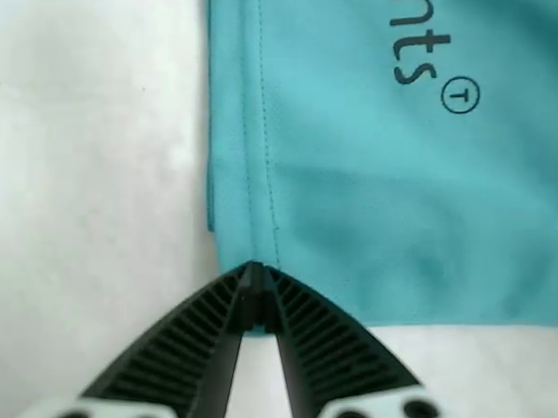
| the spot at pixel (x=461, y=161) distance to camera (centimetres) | 13.0 |
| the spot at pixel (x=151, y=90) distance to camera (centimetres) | 14.7 |
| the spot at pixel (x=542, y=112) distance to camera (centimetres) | 12.6 |
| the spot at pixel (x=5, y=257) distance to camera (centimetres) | 14.9 |
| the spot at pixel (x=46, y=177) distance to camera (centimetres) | 14.9 |
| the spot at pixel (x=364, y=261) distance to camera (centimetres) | 13.7 |
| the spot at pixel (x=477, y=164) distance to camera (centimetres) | 12.9 |
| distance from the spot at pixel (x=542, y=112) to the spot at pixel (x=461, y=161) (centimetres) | 2.7 |
